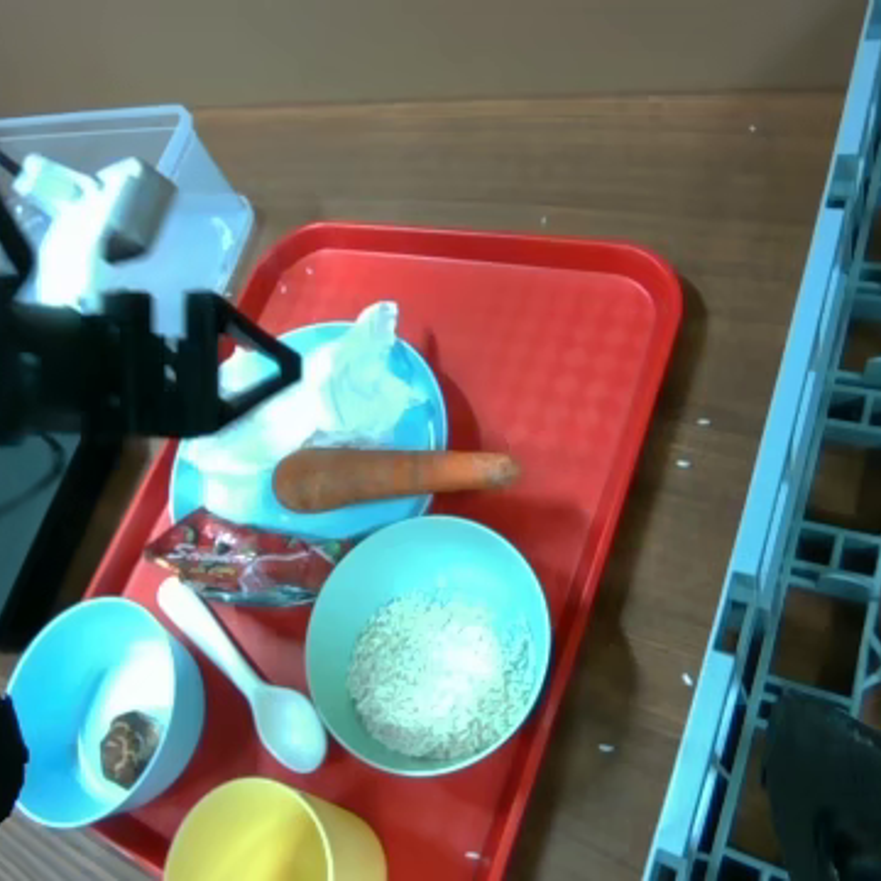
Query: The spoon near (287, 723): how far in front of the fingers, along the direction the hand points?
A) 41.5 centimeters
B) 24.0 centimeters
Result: B)
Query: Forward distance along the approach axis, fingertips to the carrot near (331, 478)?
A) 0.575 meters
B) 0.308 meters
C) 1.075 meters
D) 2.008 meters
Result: B)
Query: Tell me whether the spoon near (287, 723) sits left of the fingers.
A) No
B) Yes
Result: B)
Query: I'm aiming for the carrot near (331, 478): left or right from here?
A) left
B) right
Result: A)
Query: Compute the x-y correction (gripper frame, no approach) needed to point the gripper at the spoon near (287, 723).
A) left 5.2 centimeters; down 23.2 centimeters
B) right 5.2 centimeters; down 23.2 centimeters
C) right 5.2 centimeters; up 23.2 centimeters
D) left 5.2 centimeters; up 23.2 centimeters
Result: A)
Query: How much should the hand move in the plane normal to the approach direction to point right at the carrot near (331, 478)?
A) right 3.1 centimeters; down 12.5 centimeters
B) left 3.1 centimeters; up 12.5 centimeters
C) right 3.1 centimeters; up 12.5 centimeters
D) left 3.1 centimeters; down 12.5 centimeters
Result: D)
